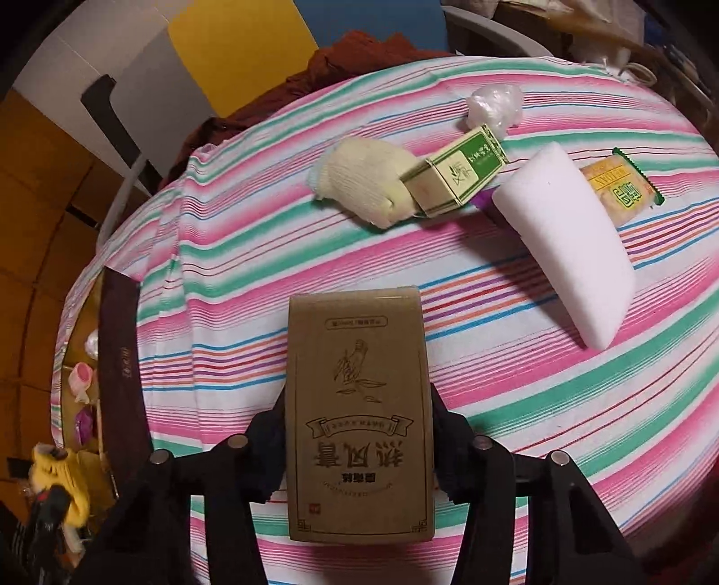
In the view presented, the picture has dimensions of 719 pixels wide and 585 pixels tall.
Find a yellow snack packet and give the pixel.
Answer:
(618,191)

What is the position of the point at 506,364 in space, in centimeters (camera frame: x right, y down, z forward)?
(7.7, 2.6, 12.9)

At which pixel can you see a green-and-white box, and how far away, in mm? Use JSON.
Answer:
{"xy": [459, 171], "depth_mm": 126}

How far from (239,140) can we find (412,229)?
0.292 meters

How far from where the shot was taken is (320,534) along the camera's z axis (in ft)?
0.243

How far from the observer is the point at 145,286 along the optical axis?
0.257 m

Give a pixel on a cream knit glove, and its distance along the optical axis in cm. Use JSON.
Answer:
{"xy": [360, 185], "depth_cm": 15.5}

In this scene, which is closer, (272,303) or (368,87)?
(272,303)

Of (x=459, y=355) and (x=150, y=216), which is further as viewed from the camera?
(x=150, y=216)

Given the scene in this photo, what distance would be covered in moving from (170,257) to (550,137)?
39.4cm

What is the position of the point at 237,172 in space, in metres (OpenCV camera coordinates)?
(-0.138, -0.163, 0.265)

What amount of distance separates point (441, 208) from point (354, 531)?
0.505 ft

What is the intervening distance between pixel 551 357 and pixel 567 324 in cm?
2.2

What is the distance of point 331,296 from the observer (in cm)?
10.6

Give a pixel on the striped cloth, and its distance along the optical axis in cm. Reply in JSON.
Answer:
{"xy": [517, 396], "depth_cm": 12.1}

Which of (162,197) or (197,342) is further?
(162,197)

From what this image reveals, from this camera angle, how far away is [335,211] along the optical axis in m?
0.197

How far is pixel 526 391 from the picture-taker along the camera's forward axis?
12.0 cm

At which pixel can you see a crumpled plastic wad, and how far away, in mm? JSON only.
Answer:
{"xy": [494, 106], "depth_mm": 150}

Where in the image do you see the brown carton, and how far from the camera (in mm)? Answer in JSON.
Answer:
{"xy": [360, 405], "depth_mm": 91}

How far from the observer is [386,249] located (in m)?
0.174

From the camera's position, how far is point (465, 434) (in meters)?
0.081

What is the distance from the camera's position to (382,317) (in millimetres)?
102
